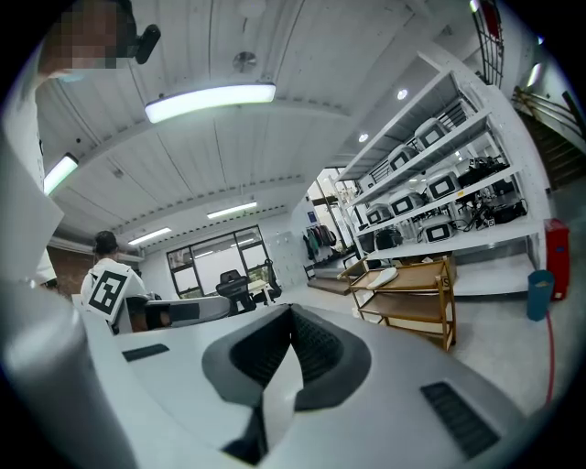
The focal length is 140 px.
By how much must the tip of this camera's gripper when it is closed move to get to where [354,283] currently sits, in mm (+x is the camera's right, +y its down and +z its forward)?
(523, 314, 947)

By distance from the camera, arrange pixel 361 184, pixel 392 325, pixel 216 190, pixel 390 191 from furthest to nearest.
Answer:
1. pixel 216 190
2. pixel 361 184
3. pixel 390 191
4. pixel 392 325

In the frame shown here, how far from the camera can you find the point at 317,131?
2.053 m

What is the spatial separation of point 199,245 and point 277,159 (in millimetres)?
3893

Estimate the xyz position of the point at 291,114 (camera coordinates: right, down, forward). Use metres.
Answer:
(-0.002, -1.765, 1.580)

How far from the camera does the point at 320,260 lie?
493.9 centimetres

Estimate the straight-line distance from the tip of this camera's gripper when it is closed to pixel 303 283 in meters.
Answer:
4.487

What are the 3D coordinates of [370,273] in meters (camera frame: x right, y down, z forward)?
(0.681, 0.301, 1.094)

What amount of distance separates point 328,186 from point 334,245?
9.902 ft

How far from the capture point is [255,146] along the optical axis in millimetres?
1969

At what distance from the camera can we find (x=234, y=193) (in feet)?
9.473

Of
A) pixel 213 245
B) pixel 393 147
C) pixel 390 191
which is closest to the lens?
pixel 393 147

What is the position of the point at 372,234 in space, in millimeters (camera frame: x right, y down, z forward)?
(1327, -62, 2108)

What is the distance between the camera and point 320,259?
493.2cm

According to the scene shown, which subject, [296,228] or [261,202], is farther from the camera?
[296,228]

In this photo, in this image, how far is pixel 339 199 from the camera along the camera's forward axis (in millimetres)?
1954

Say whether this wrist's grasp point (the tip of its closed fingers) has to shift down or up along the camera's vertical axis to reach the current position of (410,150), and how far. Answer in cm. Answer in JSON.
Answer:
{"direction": "up", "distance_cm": 93.0}

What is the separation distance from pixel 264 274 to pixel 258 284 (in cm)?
231.2

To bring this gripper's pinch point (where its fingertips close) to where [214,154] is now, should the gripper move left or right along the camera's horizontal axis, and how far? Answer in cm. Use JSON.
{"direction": "left", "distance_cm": 118.0}

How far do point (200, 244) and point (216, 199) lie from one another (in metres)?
2.463

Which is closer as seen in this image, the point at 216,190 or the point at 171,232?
the point at 216,190

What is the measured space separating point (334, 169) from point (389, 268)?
741.2cm

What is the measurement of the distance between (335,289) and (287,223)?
10.379 feet

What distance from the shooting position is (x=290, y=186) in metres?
3.708

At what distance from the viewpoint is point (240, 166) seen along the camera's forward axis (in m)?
2.289

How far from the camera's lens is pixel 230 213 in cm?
411.3

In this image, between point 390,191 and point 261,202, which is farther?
point 261,202
